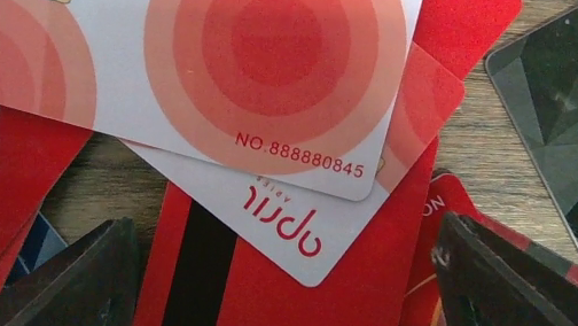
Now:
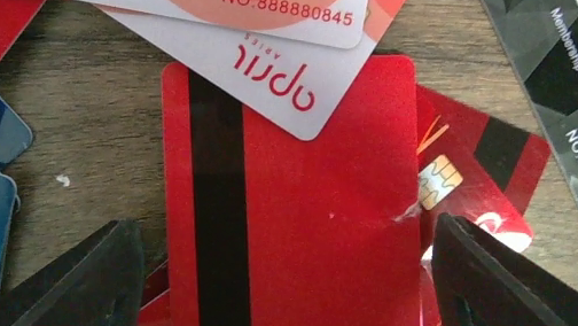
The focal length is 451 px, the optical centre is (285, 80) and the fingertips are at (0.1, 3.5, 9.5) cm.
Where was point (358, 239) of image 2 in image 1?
out of view
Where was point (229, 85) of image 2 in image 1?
[237, 224]
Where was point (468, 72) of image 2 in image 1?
[505, 204]
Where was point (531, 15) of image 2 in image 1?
[571, 148]
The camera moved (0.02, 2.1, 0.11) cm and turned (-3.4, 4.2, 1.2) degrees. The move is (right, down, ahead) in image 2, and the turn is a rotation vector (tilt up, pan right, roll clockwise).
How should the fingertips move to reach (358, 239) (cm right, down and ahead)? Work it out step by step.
Match in image 1: out of view, so can't triangulate
Estimated depth ~ 9.9 cm
Right of the camera = (x - centre x) * depth / focal length = (358 - 285) * 9.9 / 451 = 1.6 cm
Down from the camera = (y - centre y) * depth / focal length = (239 - 80) * 9.9 / 451 = 3.5 cm
From the fingertips = (right, down, depth) - fingertips = (1.6, 3.5, 9.9) - (0.1, 3.5, 9.5) = (1.5, 0.0, 0.4) cm
Between the fingers? yes
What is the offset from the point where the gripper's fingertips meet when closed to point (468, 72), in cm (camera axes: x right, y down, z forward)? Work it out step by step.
Match in image 1: (505, 204)
Lens distortion: small
Corrected for the turn = (505, 204) rotated by (3.4, -4.2, -1.2) degrees = (465, 168)
Disparity in y = 168 - 72 = 96 px
Pixels from centre = 168 - 80 = 88 px
Depth = (focal length * move down - pixels from centre * move ahead) / disparity = (451 * 2.1 - 88 * 0.11) / 96 = (947.1 - 9.68) / 96 = 937.42 / 96 = 9.8 cm
Right of the camera = (x - centre x) * depth / focal length = (468 - 285) * 9.8 / 451 = 4.0 cm
Down from the camera = (y - centre y) * depth / focal length = (72 - 80) * 9.8 / 451 = -0.2 cm
From the fingertips = (right, down, depth) - fingertips = (4.0, -0.2, 9.8) - (0.1, 3.5, 9.5) = (3.9, -3.7, 0.3) cm
Between the fingers? no
